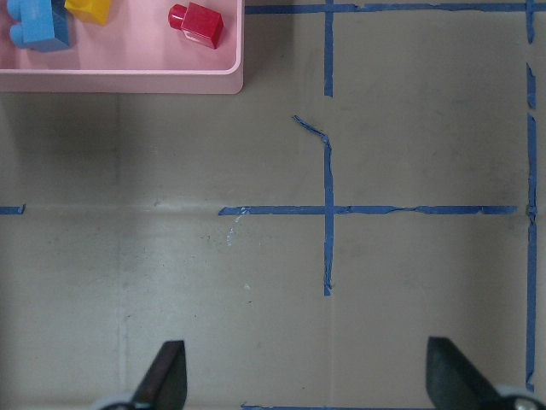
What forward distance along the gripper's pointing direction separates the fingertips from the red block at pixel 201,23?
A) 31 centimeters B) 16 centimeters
A
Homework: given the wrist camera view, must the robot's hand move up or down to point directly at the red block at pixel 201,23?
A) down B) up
B
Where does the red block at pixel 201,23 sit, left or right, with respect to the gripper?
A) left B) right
A
